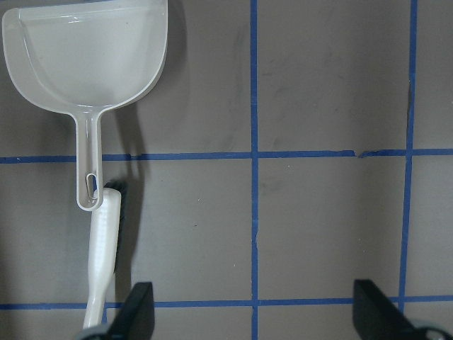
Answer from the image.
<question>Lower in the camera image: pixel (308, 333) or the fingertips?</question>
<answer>pixel (308, 333)</answer>
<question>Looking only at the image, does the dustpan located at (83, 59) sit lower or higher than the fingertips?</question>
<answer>higher</answer>
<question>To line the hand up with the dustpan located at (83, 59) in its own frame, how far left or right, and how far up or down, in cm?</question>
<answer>left 22.6 cm, up 18.6 cm</answer>
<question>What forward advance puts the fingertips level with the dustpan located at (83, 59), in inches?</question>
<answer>13.3 in</answer>
